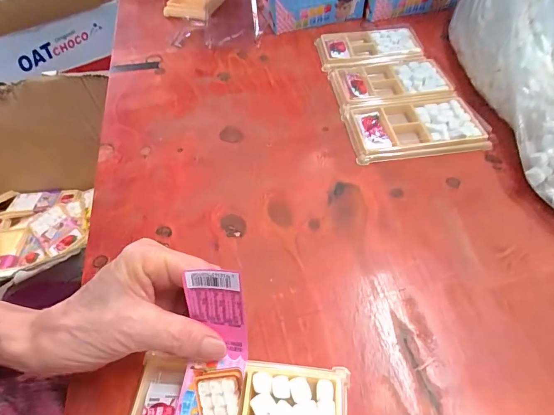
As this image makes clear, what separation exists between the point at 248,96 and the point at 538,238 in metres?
0.341

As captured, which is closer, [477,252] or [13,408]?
[13,408]

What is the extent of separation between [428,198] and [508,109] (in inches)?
5.52

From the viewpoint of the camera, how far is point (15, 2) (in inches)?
54.39

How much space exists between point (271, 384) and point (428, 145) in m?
0.265

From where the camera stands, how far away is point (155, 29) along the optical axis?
0.668 metres

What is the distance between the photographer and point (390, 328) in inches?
9.34

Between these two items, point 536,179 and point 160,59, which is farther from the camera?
point 160,59

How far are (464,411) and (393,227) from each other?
14.0 cm

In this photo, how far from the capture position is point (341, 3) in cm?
50.7

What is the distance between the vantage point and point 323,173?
33.3 cm

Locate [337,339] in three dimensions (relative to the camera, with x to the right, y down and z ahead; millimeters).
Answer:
(43, 94, 236)

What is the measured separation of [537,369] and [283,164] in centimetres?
26.0

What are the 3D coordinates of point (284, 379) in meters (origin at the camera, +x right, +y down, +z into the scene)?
(0.005, 0.108, 0.210)

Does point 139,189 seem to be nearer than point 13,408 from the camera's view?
No

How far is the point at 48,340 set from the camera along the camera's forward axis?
175 millimetres

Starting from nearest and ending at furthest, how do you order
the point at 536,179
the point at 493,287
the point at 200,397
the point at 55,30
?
the point at 200,397, the point at 493,287, the point at 536,179, the point at 55,30

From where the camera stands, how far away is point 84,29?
1.264m

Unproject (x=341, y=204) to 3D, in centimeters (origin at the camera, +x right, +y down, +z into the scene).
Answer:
(6.0, -0.3, 31.1)

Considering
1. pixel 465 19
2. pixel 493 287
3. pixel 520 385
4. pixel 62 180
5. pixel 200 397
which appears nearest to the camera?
pixel 200 397

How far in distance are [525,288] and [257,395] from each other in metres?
0.215

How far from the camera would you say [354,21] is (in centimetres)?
52.2

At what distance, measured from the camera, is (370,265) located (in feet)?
0.883
